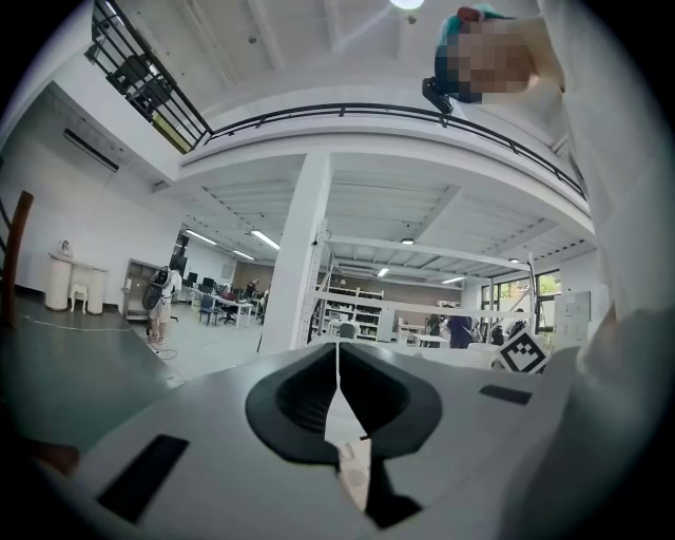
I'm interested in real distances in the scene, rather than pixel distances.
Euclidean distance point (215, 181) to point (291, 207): 1.7 m
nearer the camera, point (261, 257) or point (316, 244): Point (316, 244)
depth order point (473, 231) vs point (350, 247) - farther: Point (473, 231)
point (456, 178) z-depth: 1.2 m
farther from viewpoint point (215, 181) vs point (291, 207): Point (215, 181)
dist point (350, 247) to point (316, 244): 0.3 m
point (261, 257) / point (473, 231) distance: 5.1 m
